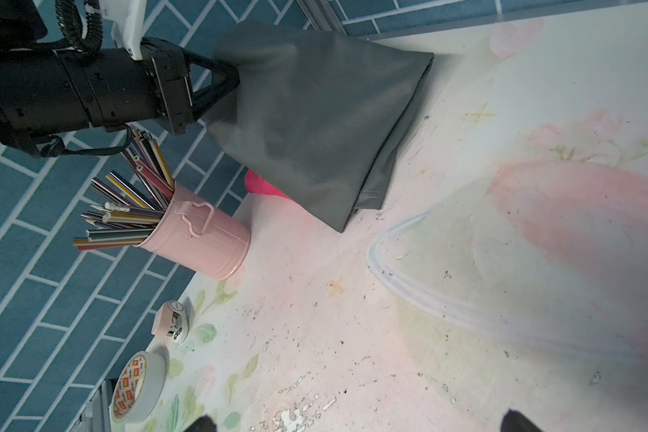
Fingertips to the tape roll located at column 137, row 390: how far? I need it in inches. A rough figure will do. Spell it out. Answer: Eighteen inches.
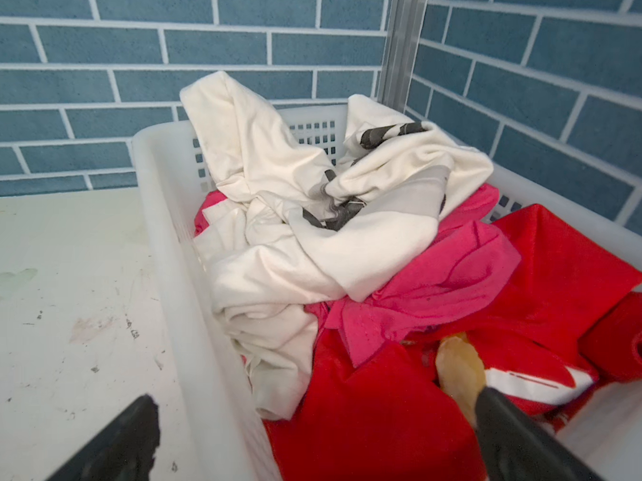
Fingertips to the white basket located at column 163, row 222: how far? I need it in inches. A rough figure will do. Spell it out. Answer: Five inches.
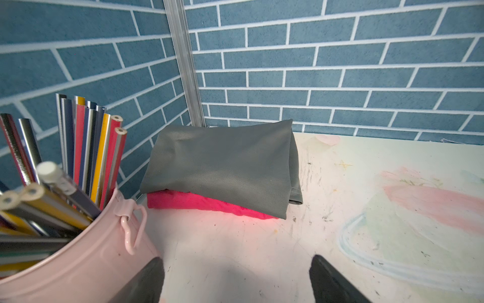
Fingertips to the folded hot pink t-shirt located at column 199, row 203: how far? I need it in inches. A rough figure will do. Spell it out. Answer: Seven inches.
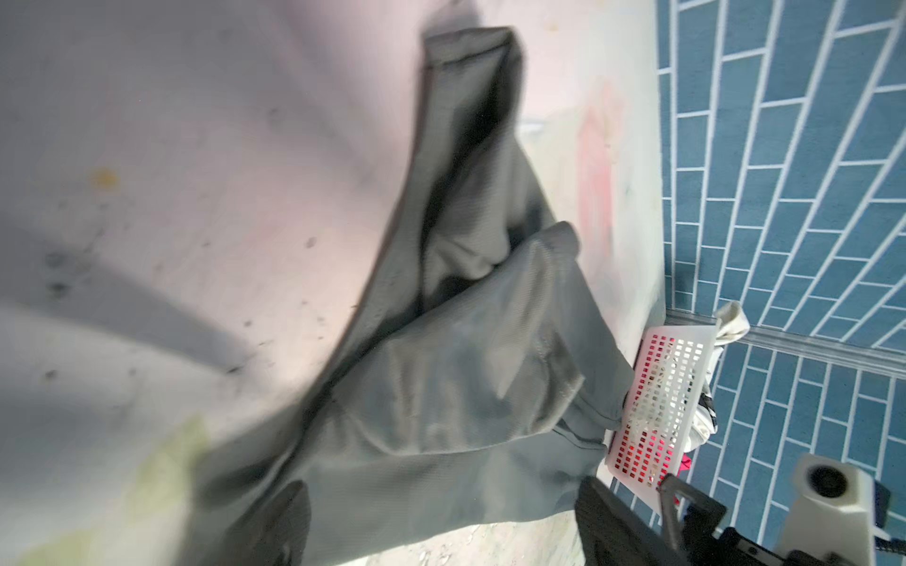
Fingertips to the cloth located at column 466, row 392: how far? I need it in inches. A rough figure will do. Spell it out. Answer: Three inches.
